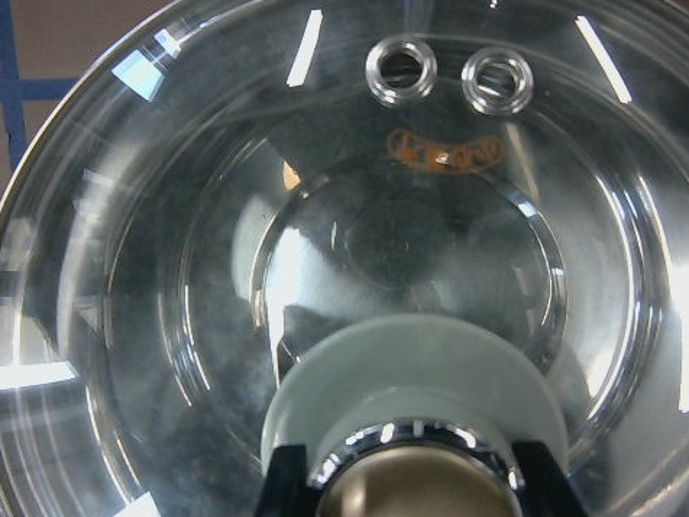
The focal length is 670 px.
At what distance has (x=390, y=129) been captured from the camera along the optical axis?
9.28 inches

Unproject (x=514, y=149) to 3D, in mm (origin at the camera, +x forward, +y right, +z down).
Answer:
(236, 61, -39)

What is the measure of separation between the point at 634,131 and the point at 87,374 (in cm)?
18.6

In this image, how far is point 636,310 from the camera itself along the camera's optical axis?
0.243 metres

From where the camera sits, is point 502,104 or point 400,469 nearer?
point 400,469

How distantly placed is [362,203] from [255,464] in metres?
0.104

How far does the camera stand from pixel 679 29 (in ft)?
0.556

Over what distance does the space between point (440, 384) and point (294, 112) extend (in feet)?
0.350

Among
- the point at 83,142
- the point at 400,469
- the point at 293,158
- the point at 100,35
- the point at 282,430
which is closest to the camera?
the point at 400,469

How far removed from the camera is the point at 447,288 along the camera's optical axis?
267 millimetres

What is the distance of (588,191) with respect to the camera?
236 millimetres

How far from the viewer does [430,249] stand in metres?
0.263

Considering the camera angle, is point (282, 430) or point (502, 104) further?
point (502, 104)

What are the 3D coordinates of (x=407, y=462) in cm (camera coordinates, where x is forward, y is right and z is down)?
(13.4, 1.3, 4.0)

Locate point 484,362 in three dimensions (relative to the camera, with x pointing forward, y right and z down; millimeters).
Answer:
(163, 34, 25)

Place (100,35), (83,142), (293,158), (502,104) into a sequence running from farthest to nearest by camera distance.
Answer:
(100,35) → (293,158) → (502,104) → (83,142)

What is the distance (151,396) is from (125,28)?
0.176m

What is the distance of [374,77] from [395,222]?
0.216 ft

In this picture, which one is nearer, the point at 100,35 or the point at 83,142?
the point at 83,142

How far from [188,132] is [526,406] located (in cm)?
12.6

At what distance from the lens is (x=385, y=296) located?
10.45 inches

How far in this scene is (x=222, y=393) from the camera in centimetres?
25.9

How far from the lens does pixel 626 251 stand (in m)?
0.239
